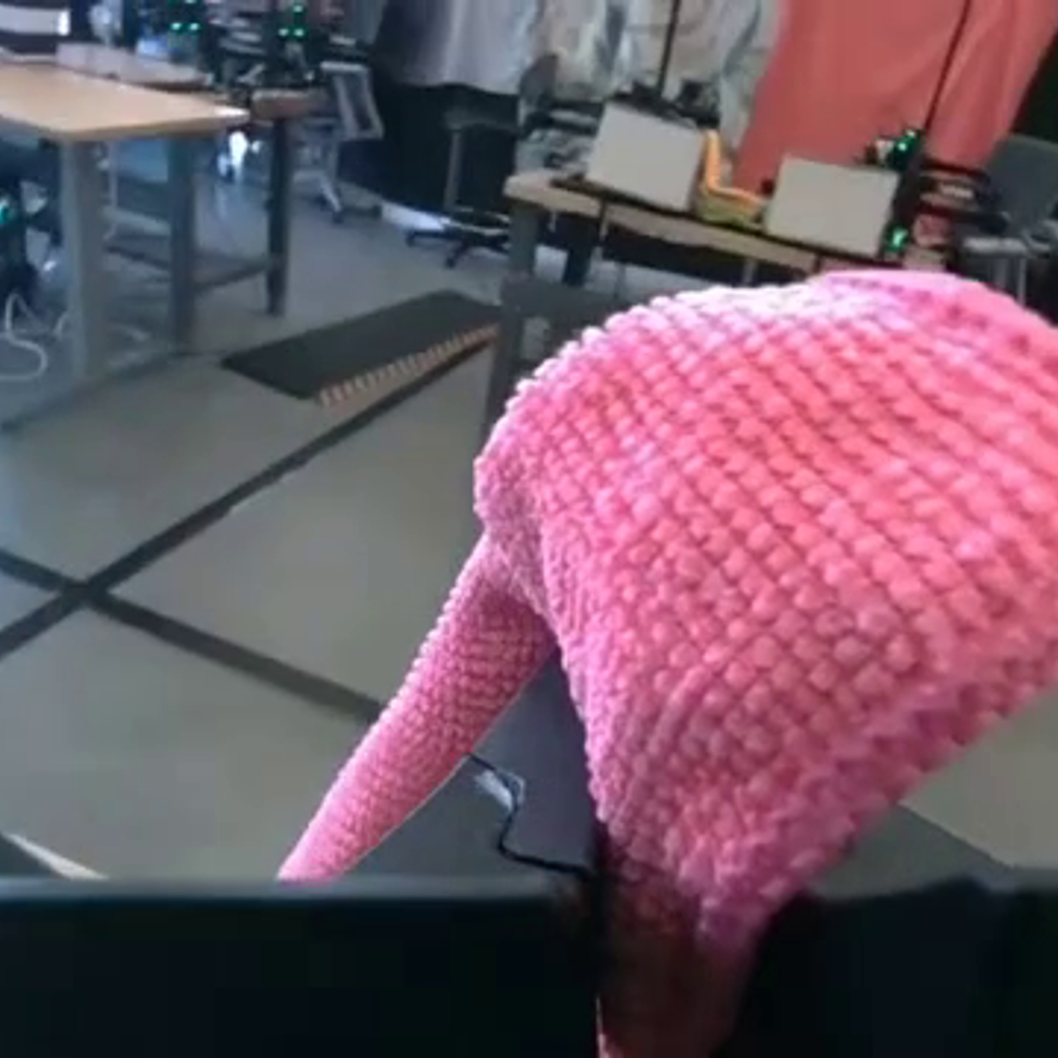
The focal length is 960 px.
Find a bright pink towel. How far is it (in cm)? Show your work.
Pixel: (809, 471)
Opposite edges: (611, 883), (934, 276)
Size in pixels = sqrt((934 - 611)**2 + (883 - 276)**2) = 688 px
Physical size ~ 5.0 cm
Depth = focal length * physical size / size in pixels = 960 * 5.0 / 688 = 7.0 cm
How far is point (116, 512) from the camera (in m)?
2.47
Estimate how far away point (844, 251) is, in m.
2.46
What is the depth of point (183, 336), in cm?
338.3
